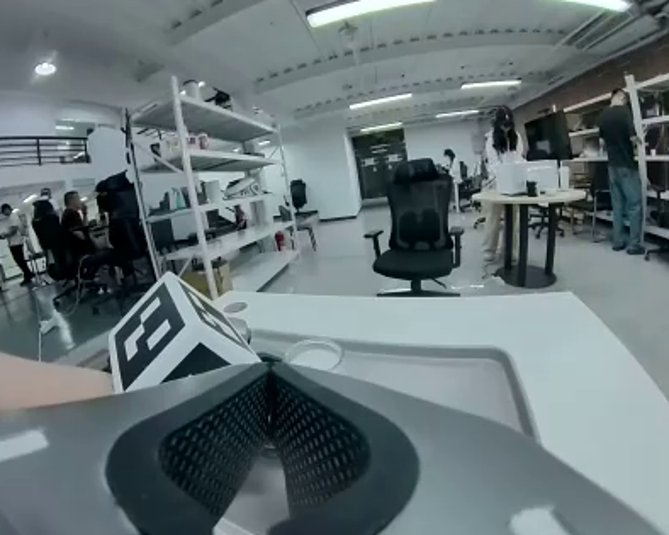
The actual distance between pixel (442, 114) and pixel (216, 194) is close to 4.18 metres.
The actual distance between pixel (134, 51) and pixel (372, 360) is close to 2.42 metres.
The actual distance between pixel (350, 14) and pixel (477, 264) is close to 2.08 metres.
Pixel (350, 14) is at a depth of 1.29 metres.
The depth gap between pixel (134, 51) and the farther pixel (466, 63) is 1.75 metres.
